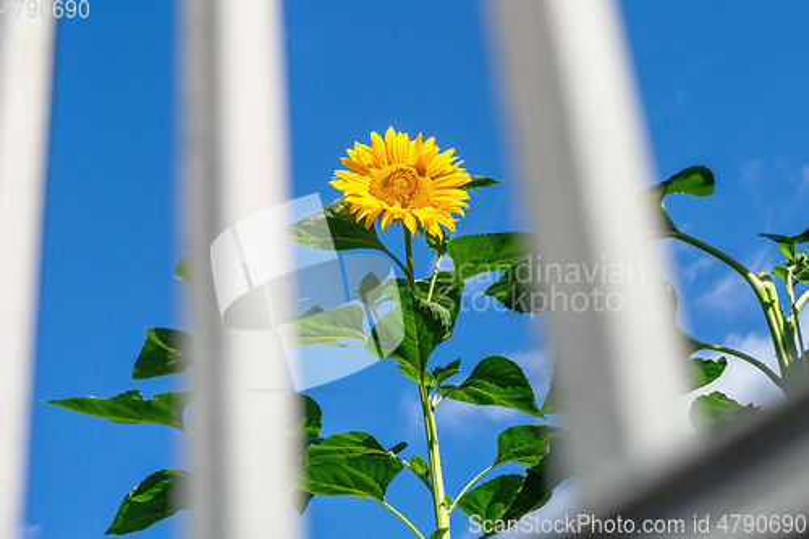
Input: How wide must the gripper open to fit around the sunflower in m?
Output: 0.14 meters
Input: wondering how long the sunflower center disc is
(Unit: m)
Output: 0.06 meters
